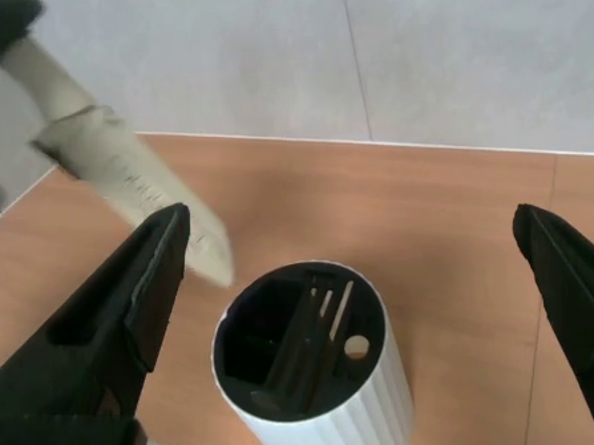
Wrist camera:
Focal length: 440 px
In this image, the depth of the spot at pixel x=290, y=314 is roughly 0.390m.
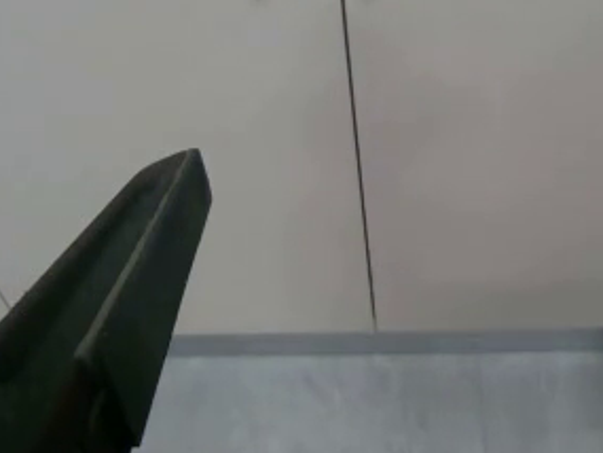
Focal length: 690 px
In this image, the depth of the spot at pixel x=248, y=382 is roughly 0.925m.
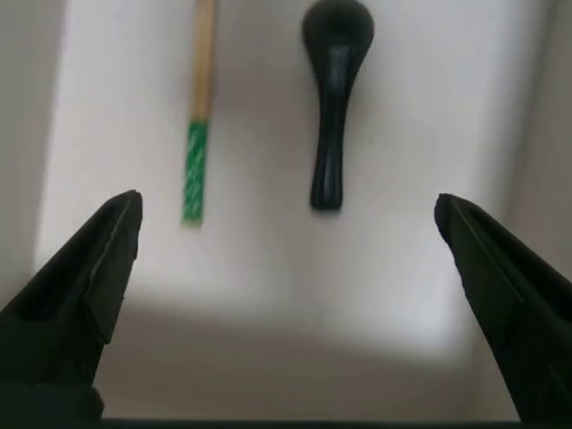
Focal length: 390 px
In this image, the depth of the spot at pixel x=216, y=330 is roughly 0.287m.
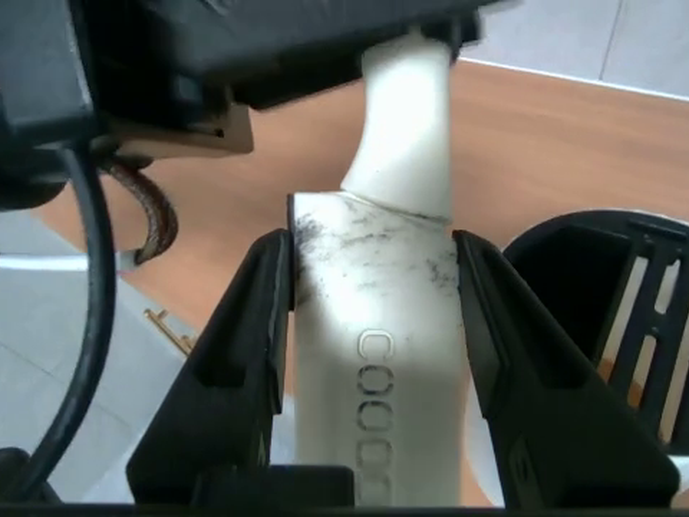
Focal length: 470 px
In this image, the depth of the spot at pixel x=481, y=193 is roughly 0.613m.
